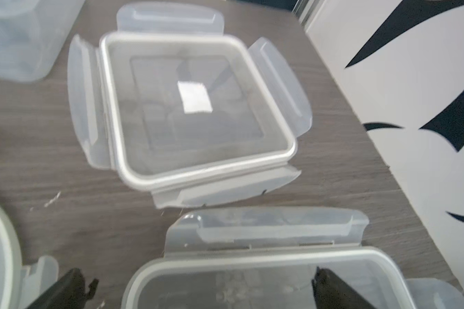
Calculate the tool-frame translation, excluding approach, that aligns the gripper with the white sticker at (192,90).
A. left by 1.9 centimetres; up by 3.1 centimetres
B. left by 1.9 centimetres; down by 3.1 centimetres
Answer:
A
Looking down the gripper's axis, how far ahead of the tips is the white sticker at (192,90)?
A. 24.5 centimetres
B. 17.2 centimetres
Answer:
B
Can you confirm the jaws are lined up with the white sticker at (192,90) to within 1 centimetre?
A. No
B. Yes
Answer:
A
